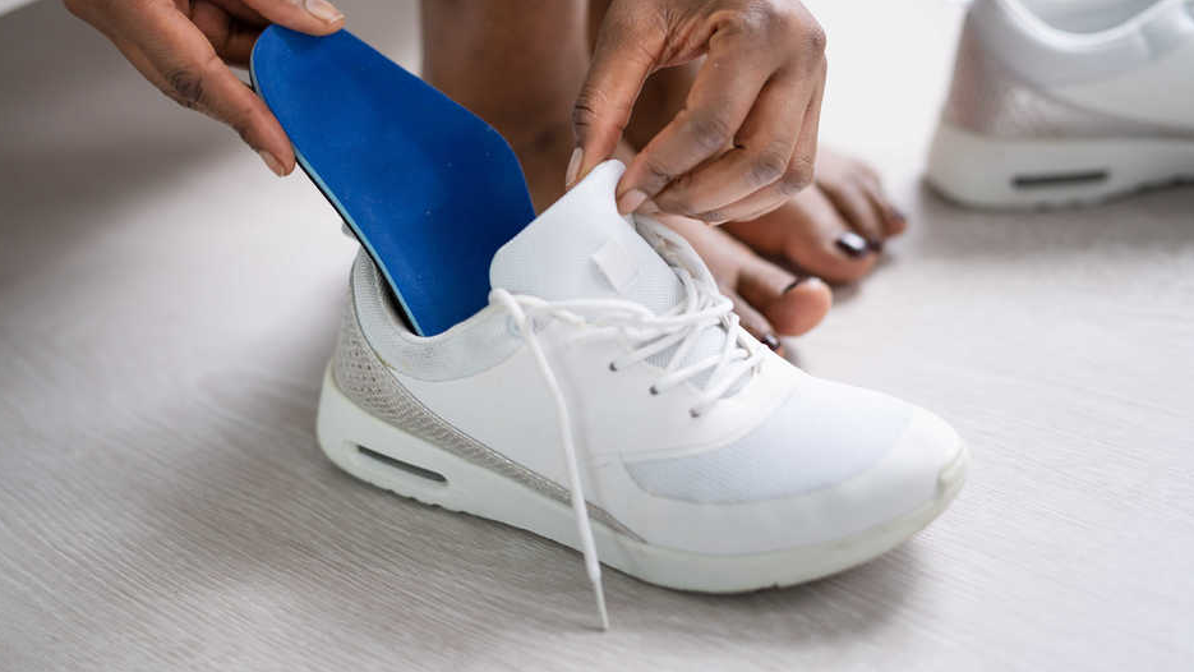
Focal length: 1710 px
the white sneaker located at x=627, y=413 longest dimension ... 25 cm.
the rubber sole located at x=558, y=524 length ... 26 cm.
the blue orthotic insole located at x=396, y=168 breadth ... 7 cm.
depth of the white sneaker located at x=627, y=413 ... 68 cm.
